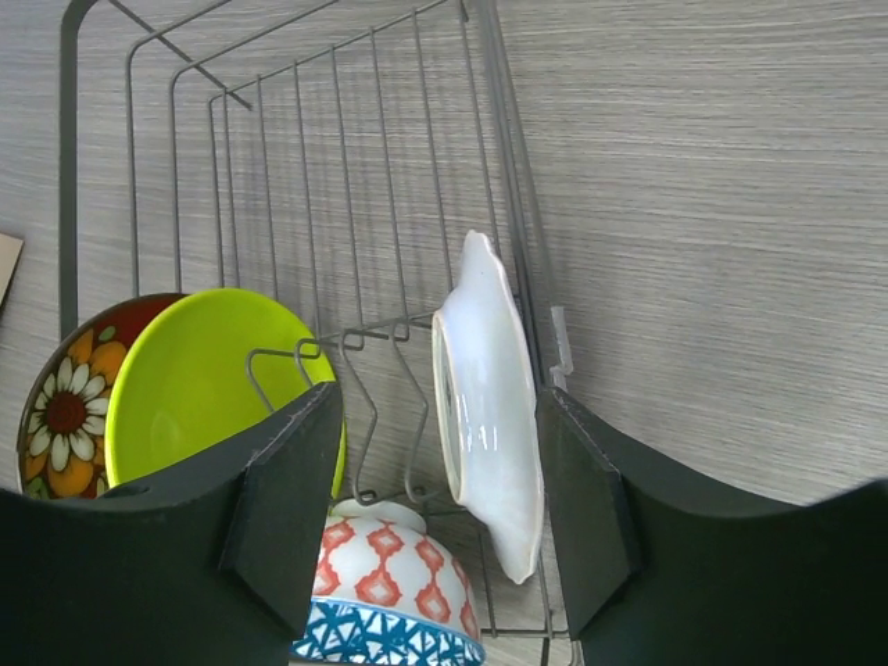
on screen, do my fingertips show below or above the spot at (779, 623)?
above
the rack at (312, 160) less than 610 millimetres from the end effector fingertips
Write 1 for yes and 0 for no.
1
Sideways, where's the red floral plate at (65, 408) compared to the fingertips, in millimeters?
left: 168 millimetres
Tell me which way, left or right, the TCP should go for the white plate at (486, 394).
right
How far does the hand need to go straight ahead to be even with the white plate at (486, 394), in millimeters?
22 millimetres
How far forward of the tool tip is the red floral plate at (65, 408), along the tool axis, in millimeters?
46 millimetres
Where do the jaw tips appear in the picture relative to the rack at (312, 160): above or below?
below
